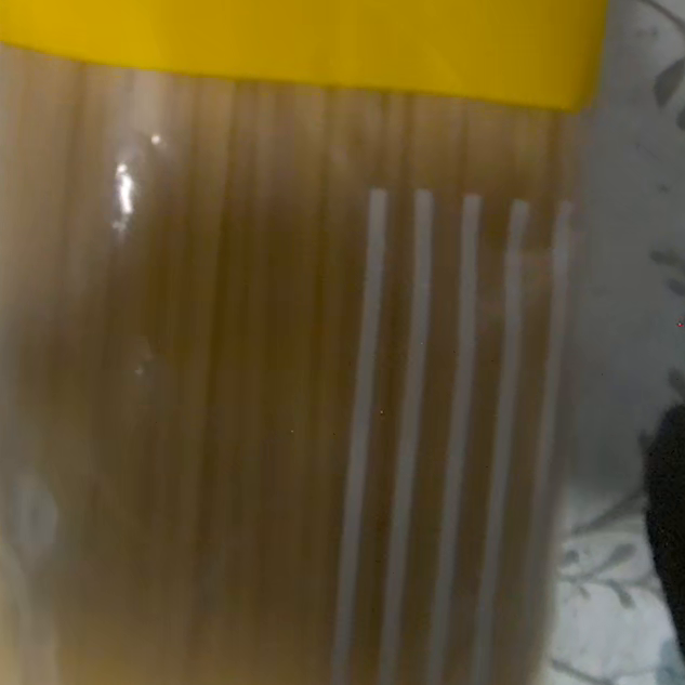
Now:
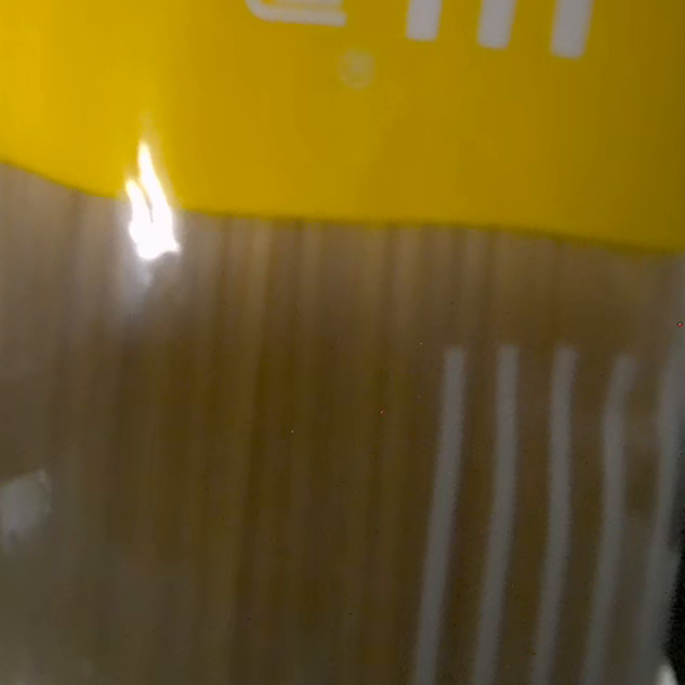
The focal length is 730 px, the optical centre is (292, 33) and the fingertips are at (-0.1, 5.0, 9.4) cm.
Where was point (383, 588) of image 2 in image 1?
[325, 389]
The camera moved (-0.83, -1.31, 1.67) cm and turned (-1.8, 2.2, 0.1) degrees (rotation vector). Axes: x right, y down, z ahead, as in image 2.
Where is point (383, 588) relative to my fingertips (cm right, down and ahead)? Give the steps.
In image 1: (325, 389)
Lens distortion: small
Without the rotation = (325, 389) rotated by (1.8, -2.2, -0.1) degrees = (297, 361)
Disparity in y = 361 - 588 = -227 px
Pixels from centre = 361 - 33 = 328 px
Depth = (focal length × move down - pixels from centre × move ahead) / disparity = (730 × (-1.31) - 328 × 1.67) / (-227) = (-956.3 - 547.76) / (-227) = -1504.06 / (-227) = 6.6 cm
Right of the camera ≈ 0.8 cm
Down from the camera ≈ 4.7 cm
Offset = (right, down, depth) - fingertips = (0.8, 4.7, 6.6) - (-0.1, 5.0, 9.4) = (0.9, -0.3, -2.8) cm
Between the fingers? maybe
